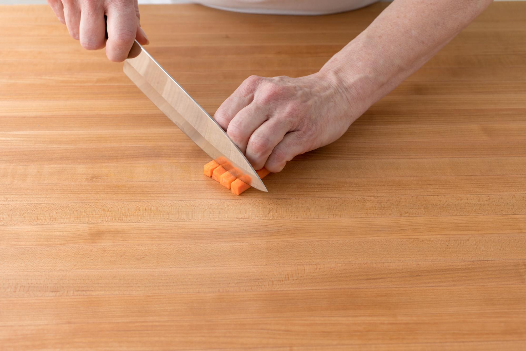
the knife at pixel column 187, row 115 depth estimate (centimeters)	65.0
